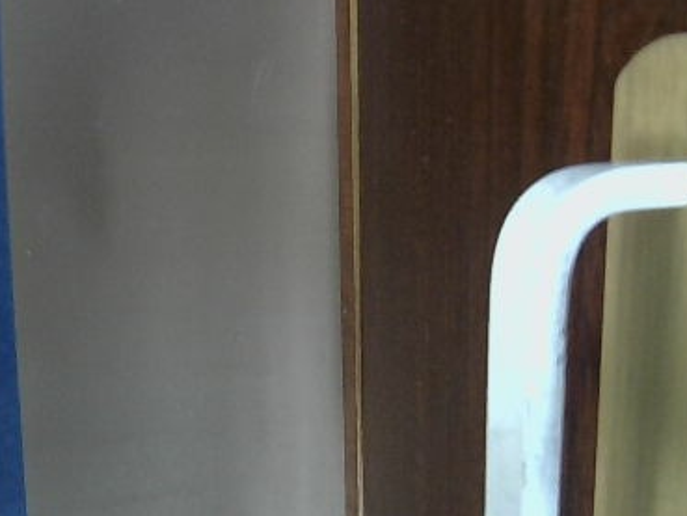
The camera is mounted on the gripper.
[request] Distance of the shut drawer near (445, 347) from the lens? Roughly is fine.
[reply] 238 millimeters
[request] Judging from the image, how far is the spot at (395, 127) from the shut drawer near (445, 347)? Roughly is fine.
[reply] 66 millimeters
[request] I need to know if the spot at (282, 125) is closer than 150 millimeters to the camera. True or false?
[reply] false
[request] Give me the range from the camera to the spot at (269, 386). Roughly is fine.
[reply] 294 millimeters
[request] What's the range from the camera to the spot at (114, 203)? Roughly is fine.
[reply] 265 millimeters
